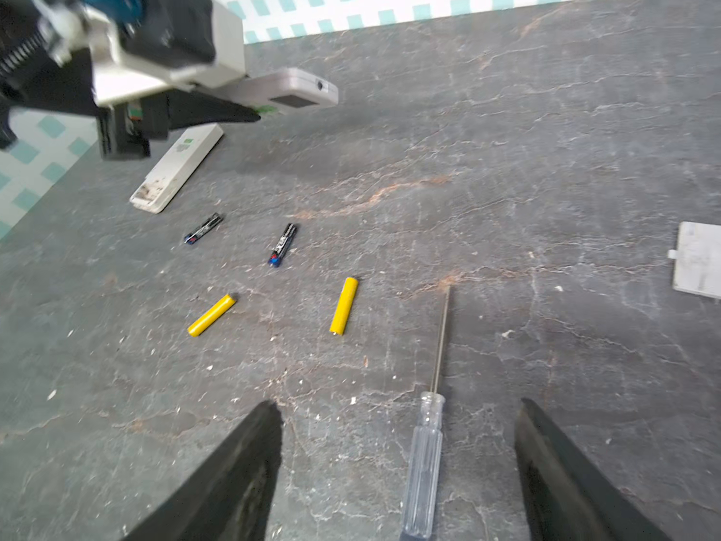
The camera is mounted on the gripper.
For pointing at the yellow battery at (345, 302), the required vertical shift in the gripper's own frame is down.
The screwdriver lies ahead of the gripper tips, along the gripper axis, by 6 cm.
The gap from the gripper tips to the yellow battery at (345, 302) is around 17 cm.
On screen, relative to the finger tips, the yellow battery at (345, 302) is higher.
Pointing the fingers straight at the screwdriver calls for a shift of 2 cm to the right and 10 cm down.
